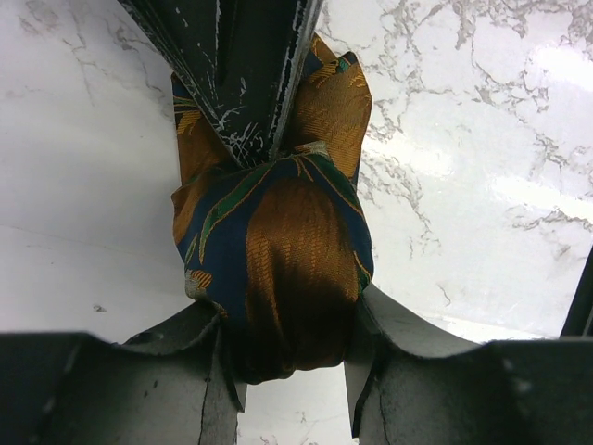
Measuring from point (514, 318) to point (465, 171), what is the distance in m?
0.086

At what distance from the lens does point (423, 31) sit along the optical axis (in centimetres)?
16.4

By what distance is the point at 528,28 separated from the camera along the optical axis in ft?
0.569

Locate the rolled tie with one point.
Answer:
(278, 250)

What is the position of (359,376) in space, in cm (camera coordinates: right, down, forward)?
(1.5, 4.0, 9.5)

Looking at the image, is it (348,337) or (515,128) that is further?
(515,128)

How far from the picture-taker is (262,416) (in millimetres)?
176

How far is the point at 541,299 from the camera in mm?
197

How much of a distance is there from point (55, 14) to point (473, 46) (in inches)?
7.01

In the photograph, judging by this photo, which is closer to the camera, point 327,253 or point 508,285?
point 327,253

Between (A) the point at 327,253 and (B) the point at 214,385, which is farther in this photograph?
(A) the point at 327,253

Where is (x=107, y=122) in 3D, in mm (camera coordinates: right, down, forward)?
(-78, -41, 146)

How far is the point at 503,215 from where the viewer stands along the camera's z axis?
185 mm

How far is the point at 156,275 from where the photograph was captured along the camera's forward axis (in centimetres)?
15.7

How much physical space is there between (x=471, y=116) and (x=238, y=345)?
0.151 m

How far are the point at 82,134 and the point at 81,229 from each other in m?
0.038

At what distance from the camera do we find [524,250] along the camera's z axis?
0.191 metres

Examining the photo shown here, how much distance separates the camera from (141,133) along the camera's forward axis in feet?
0.487
